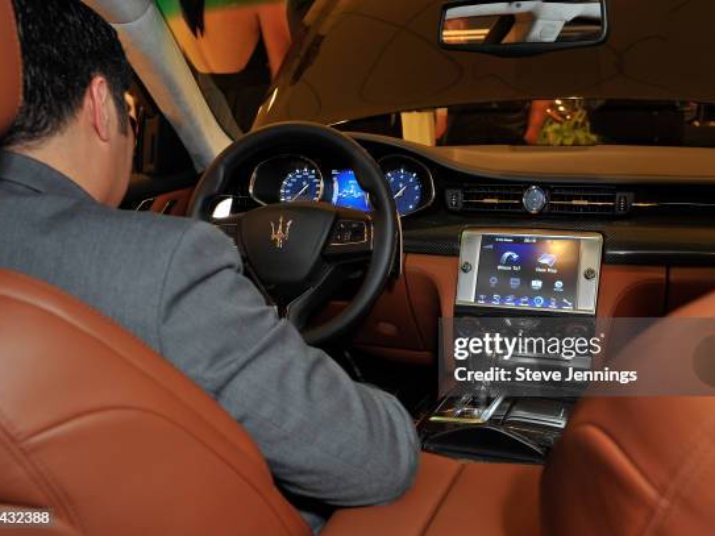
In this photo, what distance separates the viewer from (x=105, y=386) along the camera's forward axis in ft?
2.43

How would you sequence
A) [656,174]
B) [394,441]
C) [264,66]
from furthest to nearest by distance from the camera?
[264,66]
[656,174]
[394,441]

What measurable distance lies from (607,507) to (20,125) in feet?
2.31

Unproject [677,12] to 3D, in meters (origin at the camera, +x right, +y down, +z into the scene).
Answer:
(0.86, -0.69, 2.29)

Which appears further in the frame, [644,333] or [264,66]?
[264,66]

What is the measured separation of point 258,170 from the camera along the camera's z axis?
2.16 metres

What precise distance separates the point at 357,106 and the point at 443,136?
0.27m

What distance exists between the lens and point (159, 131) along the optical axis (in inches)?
103

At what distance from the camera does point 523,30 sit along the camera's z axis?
2.32 meters

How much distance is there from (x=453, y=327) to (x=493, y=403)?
45cm

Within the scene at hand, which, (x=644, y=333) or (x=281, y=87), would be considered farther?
(x=281, y=87)

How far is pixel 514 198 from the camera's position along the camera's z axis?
2.16 meters

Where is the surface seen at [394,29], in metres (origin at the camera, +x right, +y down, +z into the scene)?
(0.11, -0.71, 2.53)

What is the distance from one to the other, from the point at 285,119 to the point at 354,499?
5.33 feet

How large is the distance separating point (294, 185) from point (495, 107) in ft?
2.20

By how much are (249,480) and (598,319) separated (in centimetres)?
140

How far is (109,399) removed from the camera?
74cm

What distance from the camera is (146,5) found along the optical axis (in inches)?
93.4

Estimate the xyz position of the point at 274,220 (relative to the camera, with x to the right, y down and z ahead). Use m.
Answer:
(-0.17, -0.10, 1.80)

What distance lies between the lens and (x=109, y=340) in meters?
0.75

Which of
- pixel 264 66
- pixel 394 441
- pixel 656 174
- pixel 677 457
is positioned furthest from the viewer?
pixel 264 66

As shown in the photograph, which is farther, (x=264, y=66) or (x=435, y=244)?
(x=264, y=66)

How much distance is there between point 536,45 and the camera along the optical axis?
91.3 inches
